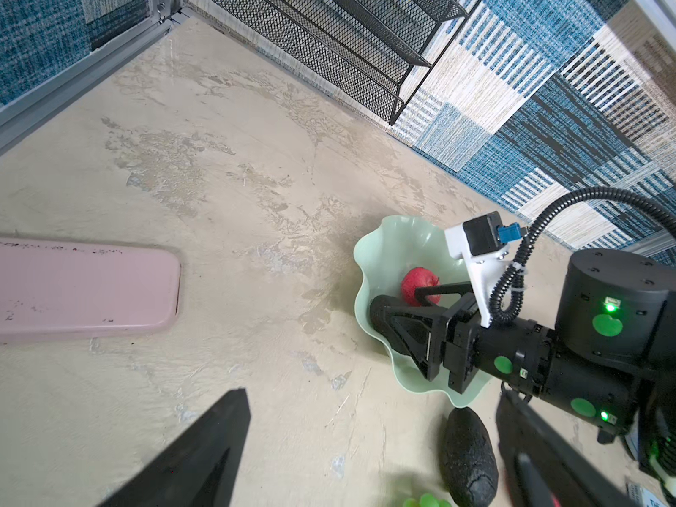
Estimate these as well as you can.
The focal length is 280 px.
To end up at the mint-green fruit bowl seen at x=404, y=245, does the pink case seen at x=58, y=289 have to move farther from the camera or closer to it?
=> Farther.
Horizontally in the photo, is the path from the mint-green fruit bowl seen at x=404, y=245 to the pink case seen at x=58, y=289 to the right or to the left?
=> Left.
